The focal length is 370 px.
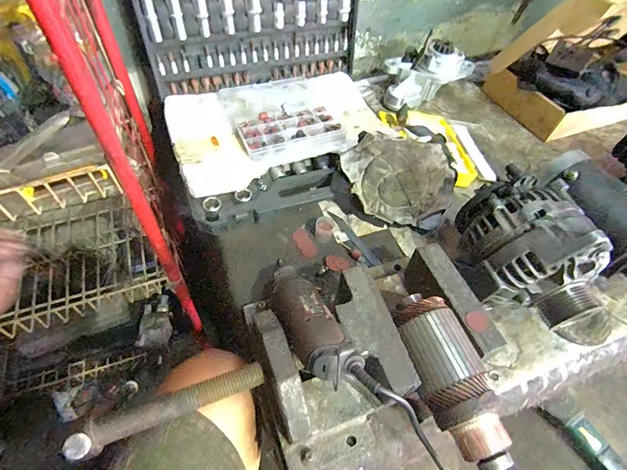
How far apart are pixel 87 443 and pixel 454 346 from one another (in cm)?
35.1

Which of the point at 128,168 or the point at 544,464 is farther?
the point at 544,464

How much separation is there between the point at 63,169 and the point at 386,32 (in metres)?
0.721

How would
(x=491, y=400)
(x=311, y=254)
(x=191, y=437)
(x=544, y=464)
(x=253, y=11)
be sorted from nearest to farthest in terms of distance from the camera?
(x=491, y=400) → (x=191, y=437) → (x=311, y=254) → (x=253, y=11) → (x=544, y=464)

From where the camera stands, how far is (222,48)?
66.4cm

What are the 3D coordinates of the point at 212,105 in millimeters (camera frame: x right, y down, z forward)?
(-185, -237, 679)

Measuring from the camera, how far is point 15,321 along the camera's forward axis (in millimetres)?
639

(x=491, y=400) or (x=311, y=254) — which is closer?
(x=491, y=400)

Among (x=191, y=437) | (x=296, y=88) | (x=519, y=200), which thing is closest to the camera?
(x=191, y=437)

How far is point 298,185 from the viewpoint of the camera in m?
0.599

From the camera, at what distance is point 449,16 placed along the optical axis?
0.874 meters

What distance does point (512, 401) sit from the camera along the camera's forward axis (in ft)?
1.536

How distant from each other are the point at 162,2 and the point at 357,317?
569 millimetres

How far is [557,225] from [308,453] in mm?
370

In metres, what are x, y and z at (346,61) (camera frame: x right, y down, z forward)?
(0.068, -0.358, 0.764)

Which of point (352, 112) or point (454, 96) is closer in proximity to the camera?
point (352, 112)

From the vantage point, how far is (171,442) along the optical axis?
395 mm

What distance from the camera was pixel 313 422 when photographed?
38.9 centimetres

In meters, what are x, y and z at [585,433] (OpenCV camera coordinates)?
(0.675, 0.492, 0.905)

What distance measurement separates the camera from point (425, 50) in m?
0.752

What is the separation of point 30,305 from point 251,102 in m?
0.551

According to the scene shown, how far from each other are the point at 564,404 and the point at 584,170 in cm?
68.7

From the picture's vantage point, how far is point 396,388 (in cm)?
36.2
